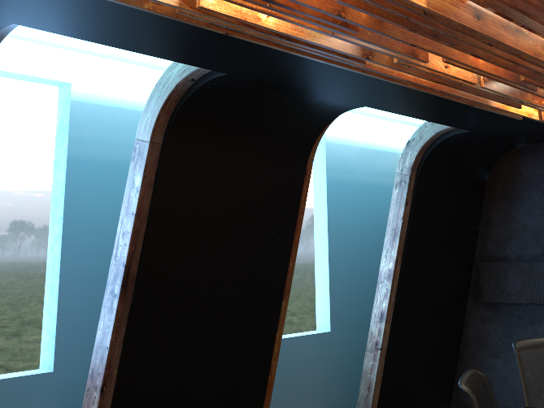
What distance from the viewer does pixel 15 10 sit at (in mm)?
3379

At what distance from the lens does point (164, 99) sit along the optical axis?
16.1ft

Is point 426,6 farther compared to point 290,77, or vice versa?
point 290,77

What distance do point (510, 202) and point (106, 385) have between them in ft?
16.9

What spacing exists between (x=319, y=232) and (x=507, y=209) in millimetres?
2223

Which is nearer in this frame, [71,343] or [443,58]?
[443,58]

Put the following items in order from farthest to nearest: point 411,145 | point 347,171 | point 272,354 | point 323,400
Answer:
point 347,171 > point 323,400 > point 411,145 > point 272,354

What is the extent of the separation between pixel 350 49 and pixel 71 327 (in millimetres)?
3389

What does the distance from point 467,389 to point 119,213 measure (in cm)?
342

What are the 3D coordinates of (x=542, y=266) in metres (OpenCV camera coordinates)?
(3.01, 0.69, 8.08)

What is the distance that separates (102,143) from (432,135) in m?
3.27

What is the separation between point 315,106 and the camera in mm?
5632

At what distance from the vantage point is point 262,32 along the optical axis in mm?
3340

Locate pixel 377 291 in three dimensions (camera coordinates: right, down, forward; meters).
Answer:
(1.10, 0.89, 7.63)

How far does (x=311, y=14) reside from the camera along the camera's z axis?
10.1 feet

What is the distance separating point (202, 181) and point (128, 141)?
124cm

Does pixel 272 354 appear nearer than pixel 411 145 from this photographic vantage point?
Yes

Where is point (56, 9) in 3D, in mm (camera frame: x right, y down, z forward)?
(-1037, -927, 3358)

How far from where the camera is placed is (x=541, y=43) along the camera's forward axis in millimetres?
3909

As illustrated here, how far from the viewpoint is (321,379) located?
26.2 ft

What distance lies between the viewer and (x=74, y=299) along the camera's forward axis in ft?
19.3

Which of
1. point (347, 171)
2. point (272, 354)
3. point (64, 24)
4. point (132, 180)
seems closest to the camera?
point (64, 24)

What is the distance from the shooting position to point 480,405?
13.4 feet
